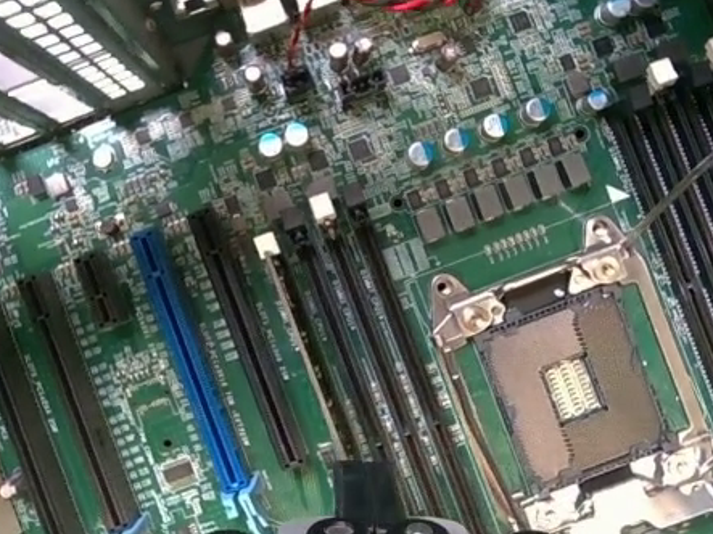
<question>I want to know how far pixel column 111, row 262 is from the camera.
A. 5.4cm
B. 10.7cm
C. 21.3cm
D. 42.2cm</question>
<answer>C</answer>
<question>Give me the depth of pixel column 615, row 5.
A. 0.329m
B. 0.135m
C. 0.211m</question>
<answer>C</answer>
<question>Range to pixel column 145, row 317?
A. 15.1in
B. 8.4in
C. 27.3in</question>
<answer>B</answer>
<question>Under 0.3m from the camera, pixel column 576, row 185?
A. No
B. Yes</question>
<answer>B</answer>
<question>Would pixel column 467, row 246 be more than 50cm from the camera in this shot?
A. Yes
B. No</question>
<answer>B</answer>
